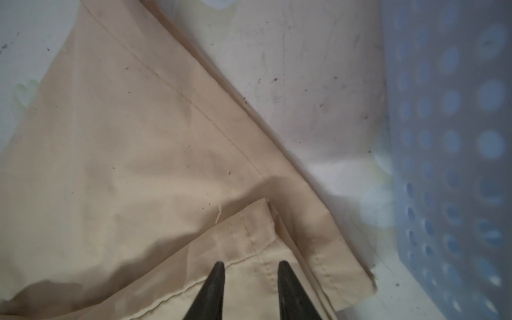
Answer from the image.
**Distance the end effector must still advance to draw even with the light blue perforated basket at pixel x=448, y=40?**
About 0.8 inches.

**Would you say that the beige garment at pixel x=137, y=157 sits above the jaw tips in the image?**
Yes.

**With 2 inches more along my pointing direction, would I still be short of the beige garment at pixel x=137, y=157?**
Yes.

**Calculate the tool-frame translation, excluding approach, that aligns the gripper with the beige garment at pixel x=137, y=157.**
3.8 inches left; 1.0 inches up.

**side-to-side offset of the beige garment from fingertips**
3.8 inches left.

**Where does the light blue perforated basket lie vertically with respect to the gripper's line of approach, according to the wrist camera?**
3.8 inches up.

